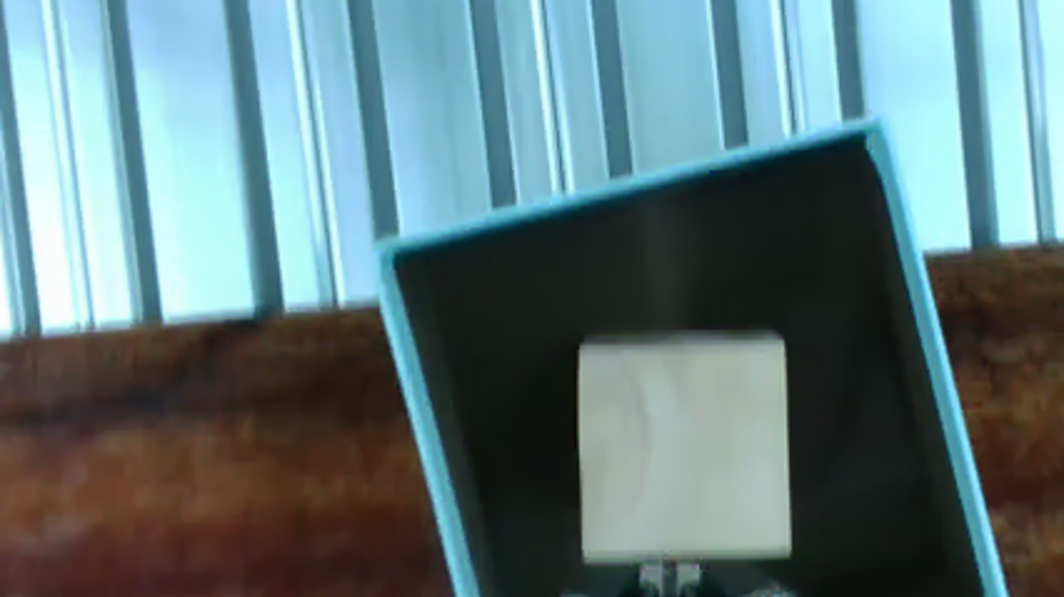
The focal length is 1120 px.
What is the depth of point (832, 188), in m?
0.37
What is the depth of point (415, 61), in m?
0.38
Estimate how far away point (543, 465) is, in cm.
37.3
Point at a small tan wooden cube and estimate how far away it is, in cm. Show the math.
Pixel: (683, 393)
Endpoints: (579, 451), (784, 444)
Size in pixels = sqrt((784 - 579)^2 + (451 - 444)^2) = 205 px
Actual size: about 5.9 cm
Depth = focal length * actual size / size in pixels = 1120 * 5.9 / 205 = 32.2 cm
